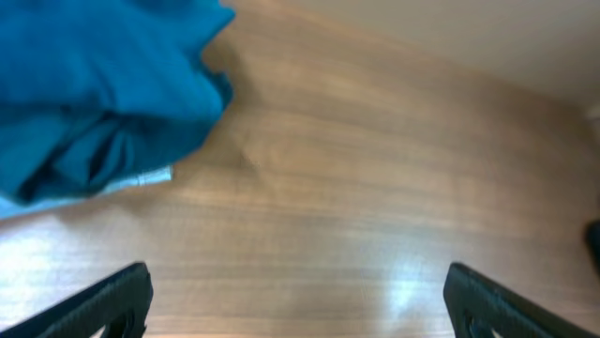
Input: Please compare point (288, 70) and point (212, 172) and say which is nearer to the camera.
Output: point (212, 172)
Input: How far from the camera would you say point (520, 185) is (inches)?
Output: 23.4 inches
Input: which is nearer, point (412, 269) or point (554, 141)
Output: point (412, 269)
